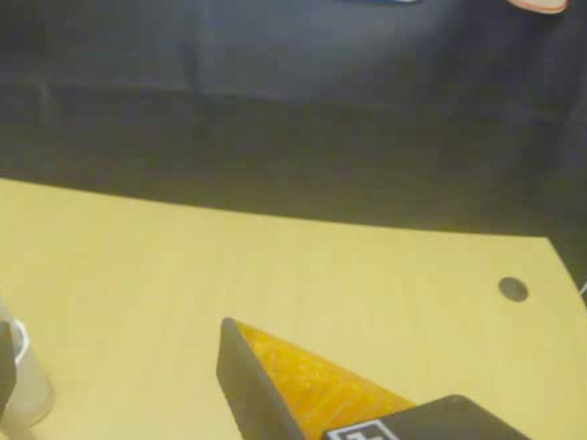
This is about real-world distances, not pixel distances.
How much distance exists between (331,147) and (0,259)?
1.724 feet

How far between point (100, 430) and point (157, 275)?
0.798 feet

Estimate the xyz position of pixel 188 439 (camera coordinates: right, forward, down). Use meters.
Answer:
(-0.073, 0.341, 0.232)

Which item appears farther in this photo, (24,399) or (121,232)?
(121,232)

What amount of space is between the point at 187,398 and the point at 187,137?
1.524 ft

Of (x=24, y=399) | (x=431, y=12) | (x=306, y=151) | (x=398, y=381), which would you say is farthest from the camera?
(x=306, y=151)

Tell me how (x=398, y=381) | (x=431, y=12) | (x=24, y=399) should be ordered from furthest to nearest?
(x=431, y=12) → (x=398, y=381) → (x=24, y=399)

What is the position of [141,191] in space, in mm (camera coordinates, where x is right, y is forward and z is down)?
(-273, 729, -57)

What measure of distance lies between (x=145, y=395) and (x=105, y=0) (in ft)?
2.144

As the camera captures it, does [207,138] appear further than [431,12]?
Yes

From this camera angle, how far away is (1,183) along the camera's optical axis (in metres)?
0.638

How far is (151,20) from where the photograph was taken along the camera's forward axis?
1.884 ft

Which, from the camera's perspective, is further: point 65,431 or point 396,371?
point 396,371

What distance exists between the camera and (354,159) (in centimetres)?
66.2

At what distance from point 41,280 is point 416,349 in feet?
1.556

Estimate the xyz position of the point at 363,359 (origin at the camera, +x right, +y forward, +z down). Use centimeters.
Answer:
(9.0, 44.9, 17.1)

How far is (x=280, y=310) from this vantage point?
1.638 feet

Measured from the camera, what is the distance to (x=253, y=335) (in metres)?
0.140

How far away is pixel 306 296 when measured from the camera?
1.720 ft

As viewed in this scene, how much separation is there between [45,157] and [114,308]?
17.75 inches

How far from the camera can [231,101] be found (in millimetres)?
633

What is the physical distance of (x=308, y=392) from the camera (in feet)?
0.358

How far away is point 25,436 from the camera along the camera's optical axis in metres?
0.288
